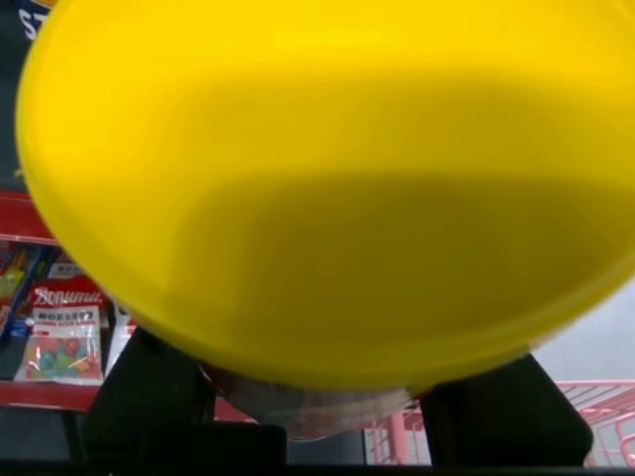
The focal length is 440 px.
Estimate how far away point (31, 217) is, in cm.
33.4
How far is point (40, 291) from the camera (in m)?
0.710
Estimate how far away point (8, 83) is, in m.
0.424
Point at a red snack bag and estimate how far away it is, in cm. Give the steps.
Pixel: (61, 358)
Edges: (58, 381), (62, 280)
Size in the image = √((62 - 58)² + (381 - 280)²) = 101 px
Physical size ≈ 15.7 cm
Distance = focal length · physical size / size in the image = 440 · 15.7 / 101 = 68.4 cm
